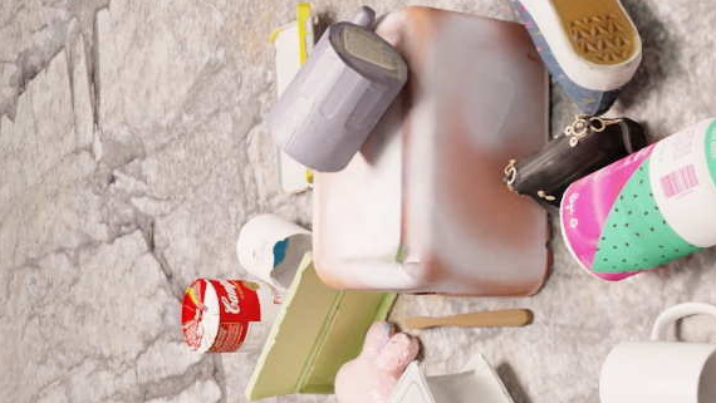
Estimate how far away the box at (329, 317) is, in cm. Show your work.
Opposite edges: (312, 258), (245, 397)
Actual size ~ 15.9 cm
Apparent size = sqrt((312 - 245)**2 + (397 - 258)**2) = 154 px
Focal length ~ 1150 px
Distance from the camera = focal length * actual size / apparent size = 1150 * 15.9 / 154 = 118.7 cm
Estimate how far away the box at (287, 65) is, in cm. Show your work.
Opposite edges: (299, 3), (297, 194)
Actual size ~ 22.4 cm
Apparent size = sqrt((299 - 297)**2 + (194 - 3)**2) = 191 px
Distance from the camera = focal length * actual size / apparent size = 1150 * 22.4 / 191 = 134.9 cm
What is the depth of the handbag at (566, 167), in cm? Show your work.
Opposite edges: (520, 195), (629, 118)
Actual size ~ 11.2 cm
Apparent size = sqrt((629 - 520)**2 + (195 - 118)**2) = 133 px
Distance from the camera = focal length * actual size / apparent size = 1150 * 11.2 / 133 = 96.8 cm
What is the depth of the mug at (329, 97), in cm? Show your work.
Opposite edges: (379, 36), (292, 159)
Actual size ~ 13.0 cm
Apparent size = sqrt((379 - 292)**2 + (159 - 36)**2) = 151 px
Distance from the camera = focal length * actual size / apparent size = 1150 * 13.0 / 151 = 99.0 cm
